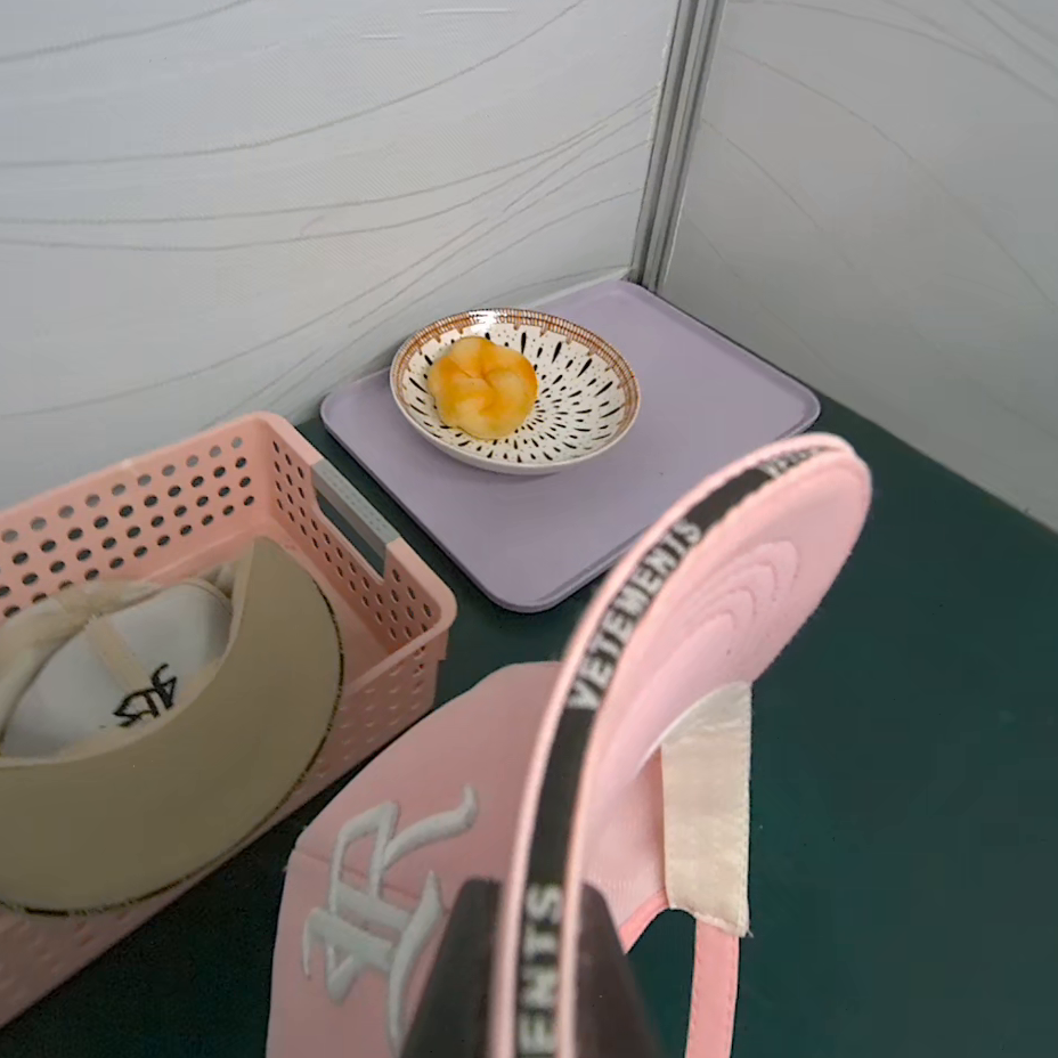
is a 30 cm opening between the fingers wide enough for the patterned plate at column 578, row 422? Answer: Yes
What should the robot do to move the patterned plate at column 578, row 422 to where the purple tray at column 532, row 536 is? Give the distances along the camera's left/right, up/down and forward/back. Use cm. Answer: Left: 4 cm; down: 8 cm; back: 8 cm
